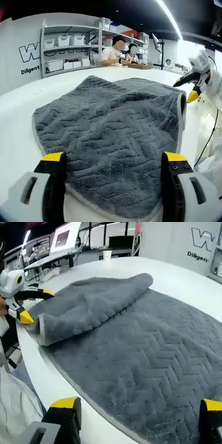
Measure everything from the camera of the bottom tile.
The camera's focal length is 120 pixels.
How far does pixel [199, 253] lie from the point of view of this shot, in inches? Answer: 61.0
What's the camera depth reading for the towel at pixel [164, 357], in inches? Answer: 6.3
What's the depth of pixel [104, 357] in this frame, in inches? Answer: 6.8
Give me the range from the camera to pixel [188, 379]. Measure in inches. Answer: 5.1
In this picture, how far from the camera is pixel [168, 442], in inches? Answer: 3.0
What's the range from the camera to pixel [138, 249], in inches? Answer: 91.7
